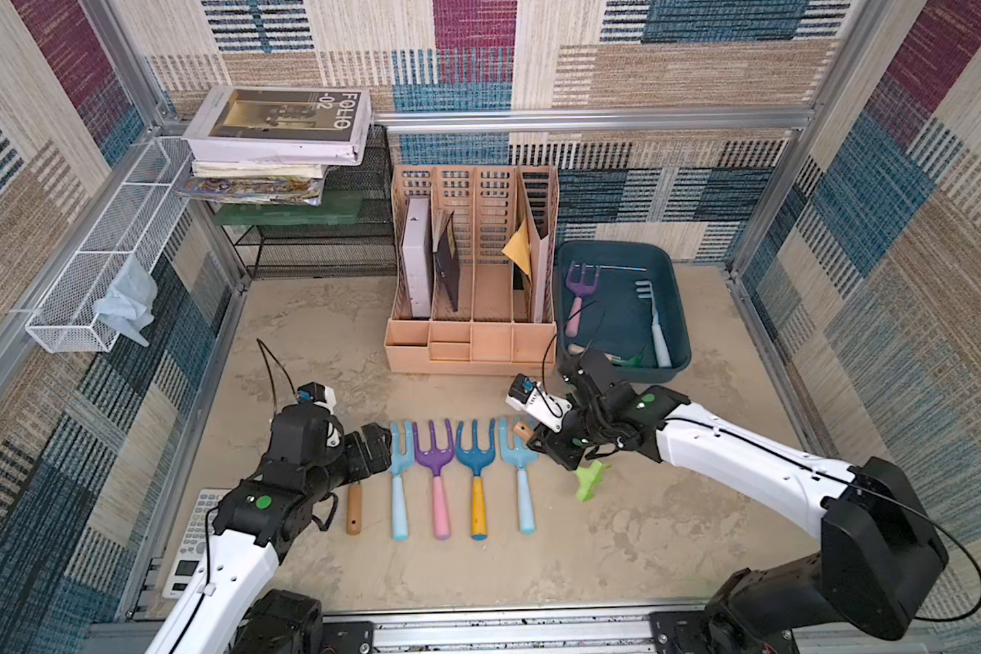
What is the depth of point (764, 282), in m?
1.180
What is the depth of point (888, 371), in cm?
83.5
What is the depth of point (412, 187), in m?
1.105
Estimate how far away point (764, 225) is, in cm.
116.3
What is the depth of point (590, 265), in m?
1.239
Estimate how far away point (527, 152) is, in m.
1.048
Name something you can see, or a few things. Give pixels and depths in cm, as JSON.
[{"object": "blue rake yellow handle", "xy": [476, 459], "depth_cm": 93.6}, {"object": "purple rake pink handle", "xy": [437, 459], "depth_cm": 93.3}, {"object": "white book in organizer", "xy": [417, 245], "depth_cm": 98.6}, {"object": "dark thin book", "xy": [447, 252], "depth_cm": 113.0}]
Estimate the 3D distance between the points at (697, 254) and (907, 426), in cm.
57.8
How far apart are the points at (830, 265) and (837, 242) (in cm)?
4.7
